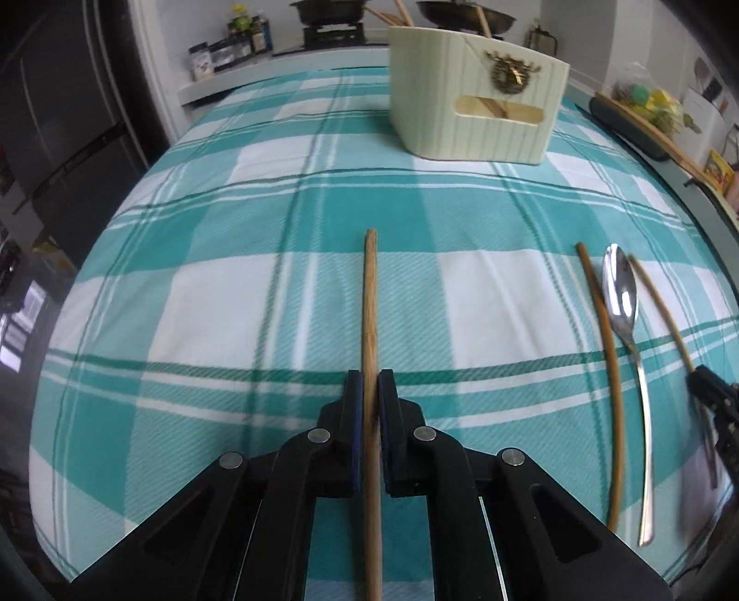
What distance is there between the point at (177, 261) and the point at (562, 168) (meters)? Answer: Roughly 0.383 meters
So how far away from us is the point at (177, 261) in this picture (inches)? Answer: Roughly 6.9 inches
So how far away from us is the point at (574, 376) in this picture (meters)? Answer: Roughly 0.118 meters
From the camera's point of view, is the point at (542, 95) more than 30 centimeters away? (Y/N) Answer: N
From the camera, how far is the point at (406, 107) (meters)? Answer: Roughly 0.211 meters
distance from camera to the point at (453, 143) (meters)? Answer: Roughly 0.214 meters
